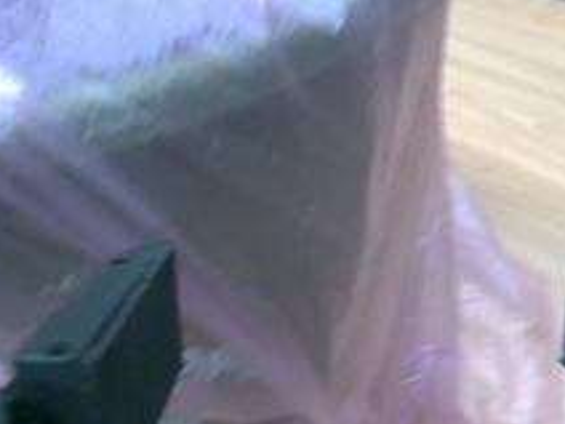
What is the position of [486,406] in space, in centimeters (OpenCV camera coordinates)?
(9.2, 8.8, 25.1)

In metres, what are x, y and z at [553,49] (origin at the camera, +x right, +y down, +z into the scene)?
(0.221, -0.132, 0.460)

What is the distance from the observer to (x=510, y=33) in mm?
489

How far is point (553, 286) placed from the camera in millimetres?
291

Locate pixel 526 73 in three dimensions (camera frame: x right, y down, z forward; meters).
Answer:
(0.190, -0.108, 0.441)

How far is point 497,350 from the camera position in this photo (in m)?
0.271

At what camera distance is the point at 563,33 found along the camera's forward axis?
47.6cm

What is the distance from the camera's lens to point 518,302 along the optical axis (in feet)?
0.944

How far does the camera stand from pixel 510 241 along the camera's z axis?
1.049ft

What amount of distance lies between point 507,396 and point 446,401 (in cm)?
2.8

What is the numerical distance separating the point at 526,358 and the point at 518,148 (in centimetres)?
16.5

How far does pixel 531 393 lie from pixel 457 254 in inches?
3.44

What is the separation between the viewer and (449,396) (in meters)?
0.257

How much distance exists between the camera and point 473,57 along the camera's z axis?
0.470 m

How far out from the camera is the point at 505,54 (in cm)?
46.5
